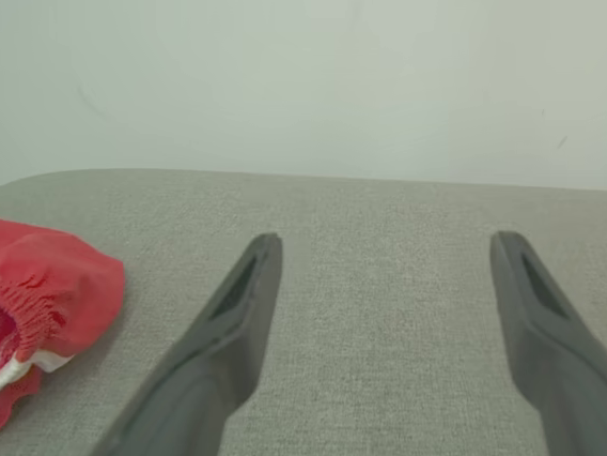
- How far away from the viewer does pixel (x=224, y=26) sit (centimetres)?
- 61.4 cm.
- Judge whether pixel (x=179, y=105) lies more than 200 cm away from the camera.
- Nope.
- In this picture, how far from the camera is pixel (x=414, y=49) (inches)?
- 23.5 in.
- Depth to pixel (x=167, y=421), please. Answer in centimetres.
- 7.1 cm.
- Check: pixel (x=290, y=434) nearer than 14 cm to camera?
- Nope.
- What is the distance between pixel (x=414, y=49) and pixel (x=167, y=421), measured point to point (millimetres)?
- 596 mm.
